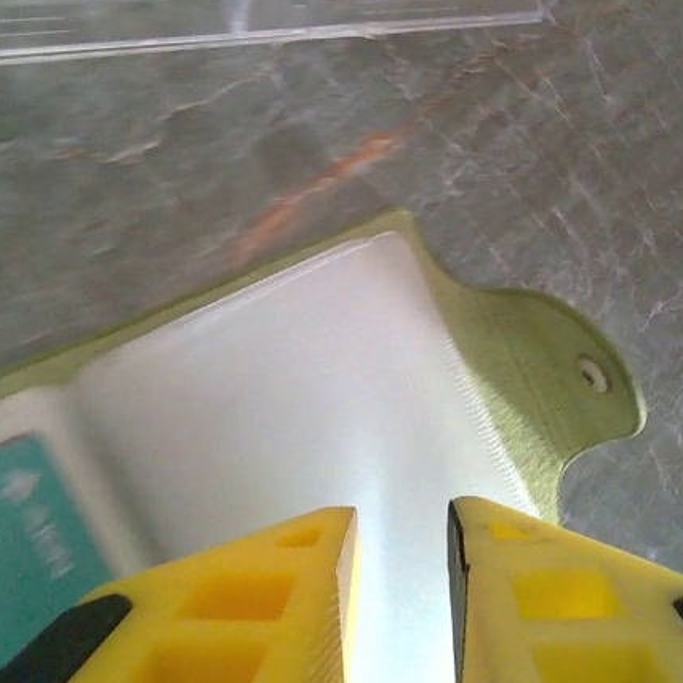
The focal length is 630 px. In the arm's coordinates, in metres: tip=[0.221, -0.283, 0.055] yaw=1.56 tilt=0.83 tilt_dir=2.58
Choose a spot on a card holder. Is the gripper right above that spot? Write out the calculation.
Card holder: pixel (371, 379)
Spot straight below the gripper: (300, 510)
Offset right in the picture: about 0.012 m
Offset up in the picture: about 0.026 m
Picture right, in the arm's axes = (cos(yaw), sin(yaw)) = (cos(1.56), sin(1.56)) = (0.011, 1.000)
Picture up, in the arm's axes = (-sin(yaw), cos(yaw)) = (-1.000, 0.011)
Move = offset right * picture right + offset up * picture up = 0.012 * (0.011, 1.000) + 0.026 * (-1.000, 0.011) = (-0.026, 0.012) m
New position = tip + move = (0.221, -0.283) + (-0.026, 0.012) = (0.195, -0.271) m
Length of the move = sqrt((-0.026)^2 + 0.012^2) = 0.029 m
Lined up (within 0.02 m)? 0.029 >= 0.02, so no
